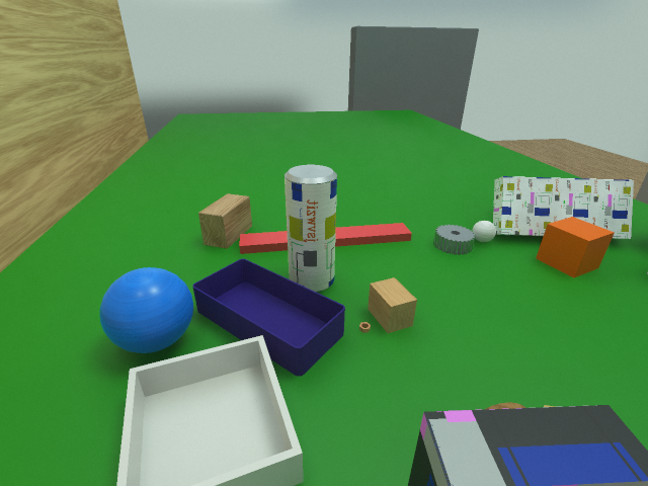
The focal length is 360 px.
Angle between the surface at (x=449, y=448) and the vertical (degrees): 90
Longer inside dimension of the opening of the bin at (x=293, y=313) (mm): 140
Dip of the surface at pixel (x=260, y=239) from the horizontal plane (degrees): 1
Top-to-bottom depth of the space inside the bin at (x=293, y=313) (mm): 30
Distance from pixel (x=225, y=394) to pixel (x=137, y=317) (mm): 92
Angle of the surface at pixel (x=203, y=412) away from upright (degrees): 90
